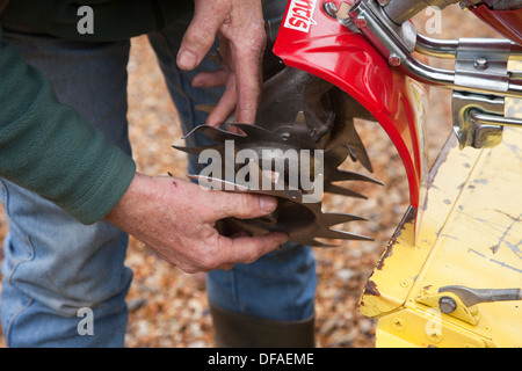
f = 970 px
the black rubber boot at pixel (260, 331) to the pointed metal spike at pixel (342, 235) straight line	29.4 cm
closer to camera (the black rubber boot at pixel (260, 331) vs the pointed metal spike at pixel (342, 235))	the pointed metal spike
